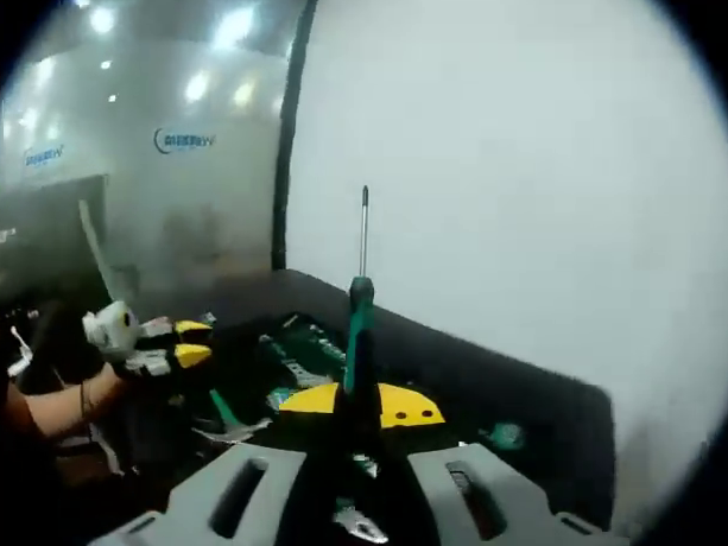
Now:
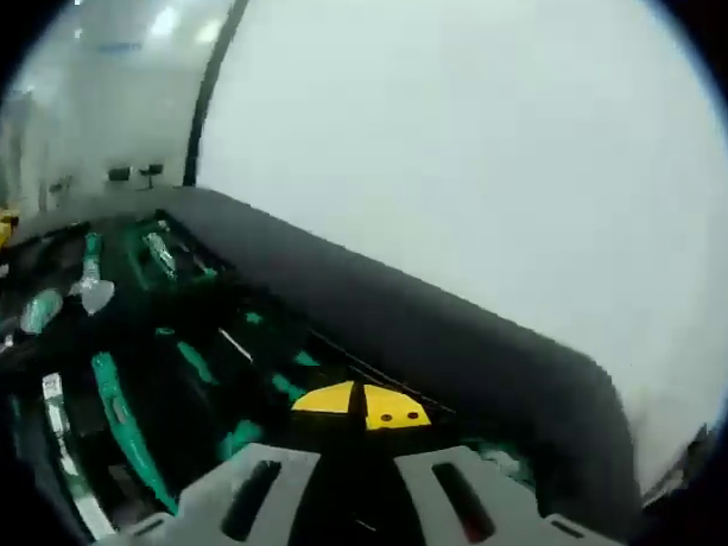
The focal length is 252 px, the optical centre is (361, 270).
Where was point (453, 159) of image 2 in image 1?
[493, 270]
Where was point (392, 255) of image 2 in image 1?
[459, 330]
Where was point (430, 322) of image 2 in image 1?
[484, 371]
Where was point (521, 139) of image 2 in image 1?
[534, 253]
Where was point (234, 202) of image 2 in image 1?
[334, 290]
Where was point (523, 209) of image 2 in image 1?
[535, 297]
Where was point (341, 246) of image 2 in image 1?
[425, 325]
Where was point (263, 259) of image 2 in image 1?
[391, 347]
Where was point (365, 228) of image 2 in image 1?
[440, 313]
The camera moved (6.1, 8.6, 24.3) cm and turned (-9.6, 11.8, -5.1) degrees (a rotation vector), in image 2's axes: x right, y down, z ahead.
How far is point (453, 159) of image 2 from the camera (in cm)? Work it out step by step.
Same point in image 1: (493, 270)
Lens distortion: too large to triangulate
Depth by eye ≈ 30.7 cm
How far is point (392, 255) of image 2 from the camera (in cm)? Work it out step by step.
Same point in image 1: (459, 330)
Lens distortion: too large to triangulate
Depth by eye ≈ 39.5 cm
